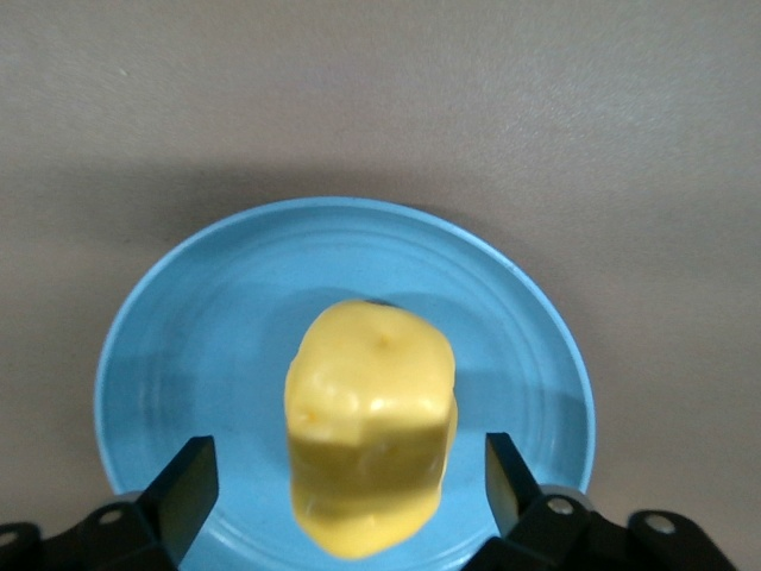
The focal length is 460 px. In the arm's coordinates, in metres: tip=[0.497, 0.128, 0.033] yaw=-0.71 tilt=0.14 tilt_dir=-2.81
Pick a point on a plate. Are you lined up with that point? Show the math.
Plate: at (205, 336)
Going straight down, the gripper lands at: (353, 454)
Offset right in the image ≈ -0.064 m
Offset up in the image ≈ 0.033 m
Image right, in the arm's axes = (cos(yaw), sin(yaw)) = (cos(-0.71), sin(-0.71)) = (0.758, -0.652)
Image up, in the arm's axes = (-sin(yaw), cos(yaw)) = (0.652, 0.758)
Move = offset right · image right + offset up · image up = -0.064 · (0.758, -0.652) + 0.033 · (0.652, 0.758) = (-0.027, 0.067) m
New position = tip + move = (0.497, 0.128) + (-0.027, 0.067) = (0.470, 0.195) m
Length of the move = √((-0.027)² + 0.067²) = 0.072 m
Lined up (within 0.02 m)? 0.072 ≥ 0.02, so no
